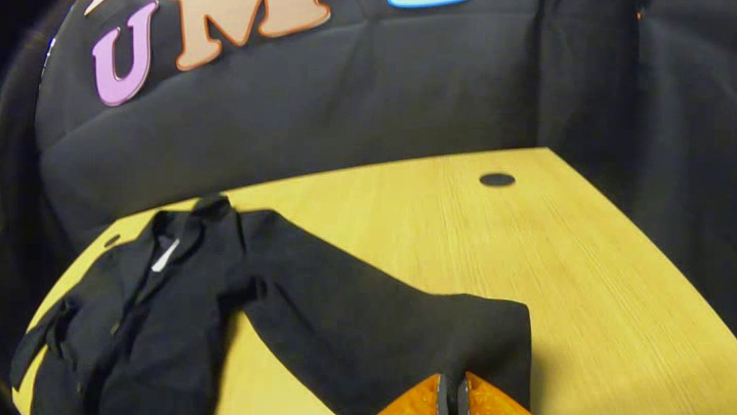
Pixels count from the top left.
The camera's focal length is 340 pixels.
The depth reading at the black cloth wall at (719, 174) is four hundred twenty-three millimetres.
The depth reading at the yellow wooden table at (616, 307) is two hundred twenty-three millimetres.
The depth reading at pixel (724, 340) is one hundred forty-four millimetres.
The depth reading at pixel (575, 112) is six hundred eighteen millimetres.
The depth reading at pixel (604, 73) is five hundred sixty-six millimetres.
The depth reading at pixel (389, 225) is four hundred thirty-six millimetres.
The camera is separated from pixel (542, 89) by six hundred eight millimetres.
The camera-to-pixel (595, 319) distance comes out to two hundred nineteen millimetres.
